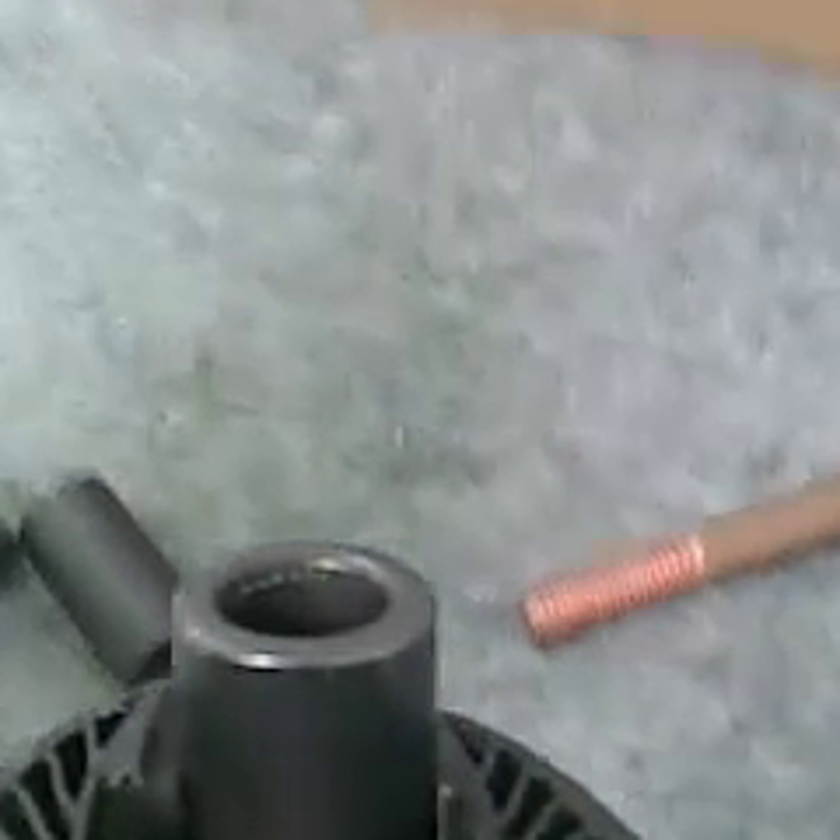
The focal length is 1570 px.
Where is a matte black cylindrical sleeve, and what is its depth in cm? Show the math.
Pixel: (92, 551)
Edges: (64, 612), (155, 547)
Size in the image = sqrt((155 - 64)**2 + (612 - 547)**2) = 112 px
True size ~ 1.8 cm
Distance = focal length * true size / size in the image = 1570 * 1.8 / 112 = 25.2 cm
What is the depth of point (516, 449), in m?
0.274
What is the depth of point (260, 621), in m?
0.127
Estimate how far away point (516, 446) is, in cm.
27.4
